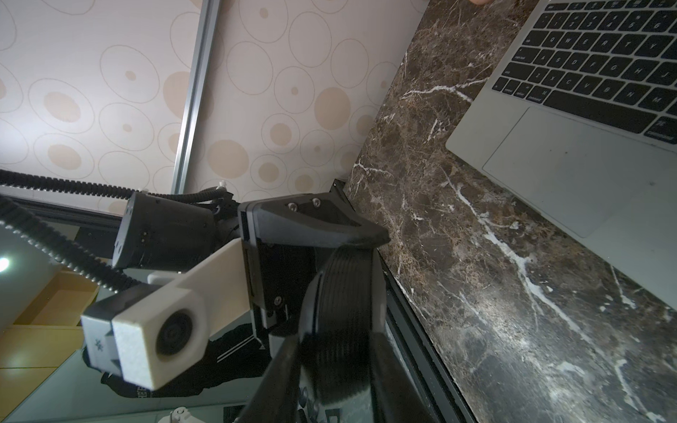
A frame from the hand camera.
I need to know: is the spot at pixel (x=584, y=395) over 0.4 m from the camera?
No
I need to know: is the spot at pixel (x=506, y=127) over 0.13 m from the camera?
Yes
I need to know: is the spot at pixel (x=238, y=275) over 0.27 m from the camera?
No
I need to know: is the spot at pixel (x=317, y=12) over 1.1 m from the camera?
No
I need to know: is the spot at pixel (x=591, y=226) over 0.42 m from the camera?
No
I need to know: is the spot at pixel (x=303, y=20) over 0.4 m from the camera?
Yes
